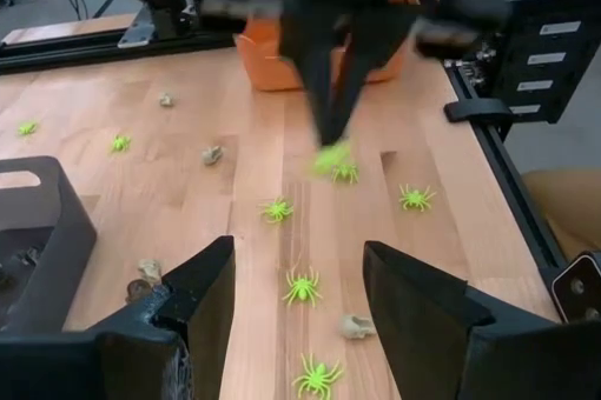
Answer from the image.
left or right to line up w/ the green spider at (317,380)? Right for the green spider at (317,380).
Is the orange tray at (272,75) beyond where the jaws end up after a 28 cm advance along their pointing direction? yes
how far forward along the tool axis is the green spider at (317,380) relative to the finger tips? 8.9 cm in the pointing direction.
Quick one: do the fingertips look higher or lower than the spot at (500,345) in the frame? The fingertips are higher in the frame.
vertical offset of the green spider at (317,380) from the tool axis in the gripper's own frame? 13.9 cm down in the tool frame.
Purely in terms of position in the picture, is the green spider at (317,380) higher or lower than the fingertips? In the picture, the green spider at (317,380) appears lower than the fingertips.
